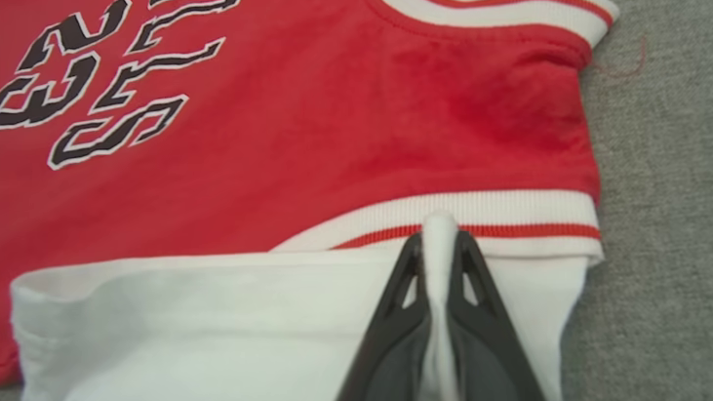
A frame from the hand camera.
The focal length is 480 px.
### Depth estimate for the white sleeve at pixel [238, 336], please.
0.127 m

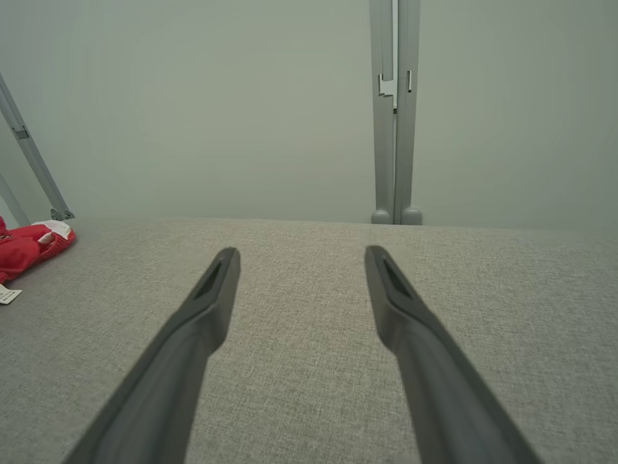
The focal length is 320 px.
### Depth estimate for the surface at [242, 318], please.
0.241 m

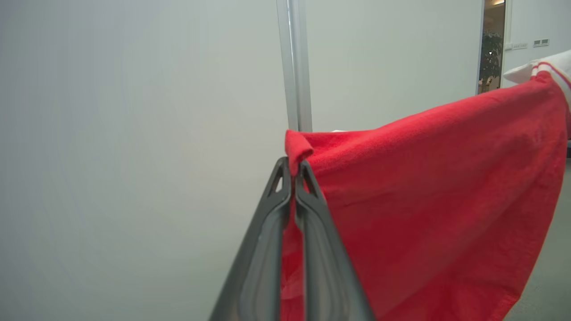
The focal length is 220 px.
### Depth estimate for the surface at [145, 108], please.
0.331 m

